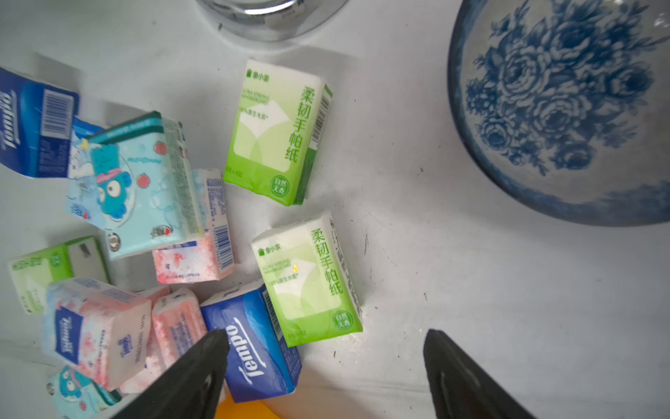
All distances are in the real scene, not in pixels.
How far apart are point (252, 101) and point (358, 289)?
13.6cm

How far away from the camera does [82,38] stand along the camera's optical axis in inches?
7.83

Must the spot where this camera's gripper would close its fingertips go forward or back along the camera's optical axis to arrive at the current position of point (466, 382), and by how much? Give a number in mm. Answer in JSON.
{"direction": "back", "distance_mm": 26}

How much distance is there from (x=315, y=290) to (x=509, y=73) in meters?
0.16

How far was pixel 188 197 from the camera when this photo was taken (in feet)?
0.49

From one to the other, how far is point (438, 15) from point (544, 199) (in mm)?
116

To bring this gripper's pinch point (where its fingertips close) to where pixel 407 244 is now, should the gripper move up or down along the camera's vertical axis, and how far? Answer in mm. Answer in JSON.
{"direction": "up", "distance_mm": 29}

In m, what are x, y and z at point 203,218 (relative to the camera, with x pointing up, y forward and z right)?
(-0.006, 0.161, -0.084)

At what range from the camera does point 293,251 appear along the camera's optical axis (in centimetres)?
14.6

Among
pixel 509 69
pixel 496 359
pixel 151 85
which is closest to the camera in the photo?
pixel 509 69

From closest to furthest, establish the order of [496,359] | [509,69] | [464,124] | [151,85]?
[464,124]
[509,69]
[496,359]
[151,85]

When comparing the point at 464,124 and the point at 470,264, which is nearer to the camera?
the point at 464,124

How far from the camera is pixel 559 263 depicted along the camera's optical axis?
5.51 inches

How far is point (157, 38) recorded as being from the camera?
0.601ft

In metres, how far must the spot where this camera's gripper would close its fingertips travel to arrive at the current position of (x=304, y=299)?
0.05

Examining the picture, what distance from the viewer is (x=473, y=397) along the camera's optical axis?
6.6cm

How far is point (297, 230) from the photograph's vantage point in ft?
0.48

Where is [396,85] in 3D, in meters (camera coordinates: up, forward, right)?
(0.074, 0.149, 0.045)

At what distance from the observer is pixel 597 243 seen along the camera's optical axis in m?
0.14

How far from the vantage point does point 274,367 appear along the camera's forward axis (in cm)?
16.3

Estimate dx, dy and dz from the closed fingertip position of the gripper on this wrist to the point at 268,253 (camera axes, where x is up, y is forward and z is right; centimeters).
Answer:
(2.5, 5.5, -3.7)

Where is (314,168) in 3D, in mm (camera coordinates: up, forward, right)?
(27, 167, -8)

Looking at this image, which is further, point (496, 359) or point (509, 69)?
point (496, 359)

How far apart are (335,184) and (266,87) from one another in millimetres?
71

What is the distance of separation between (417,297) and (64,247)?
0.936 ft

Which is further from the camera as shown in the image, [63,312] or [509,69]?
[63,312]

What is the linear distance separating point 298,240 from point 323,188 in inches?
1.63
